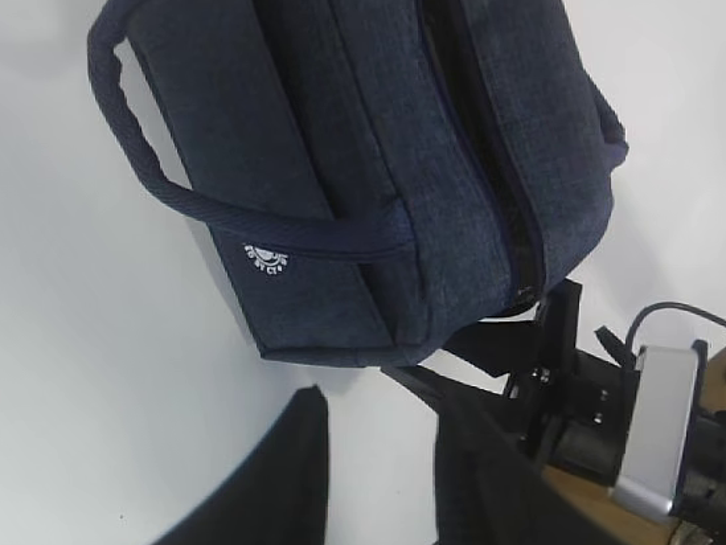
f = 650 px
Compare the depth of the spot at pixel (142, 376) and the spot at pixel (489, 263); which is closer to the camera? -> the spot at pixel (489, 263)
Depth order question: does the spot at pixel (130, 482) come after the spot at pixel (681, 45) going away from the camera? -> no
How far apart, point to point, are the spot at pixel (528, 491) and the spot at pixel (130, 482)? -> 316 millimetres
